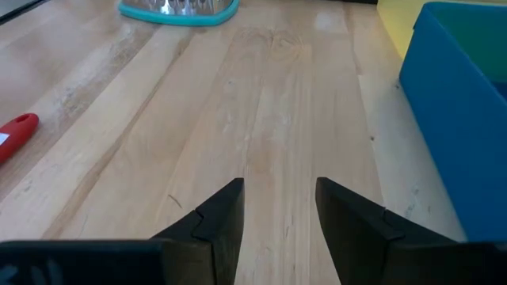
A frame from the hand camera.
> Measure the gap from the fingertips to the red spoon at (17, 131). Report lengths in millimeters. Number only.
191
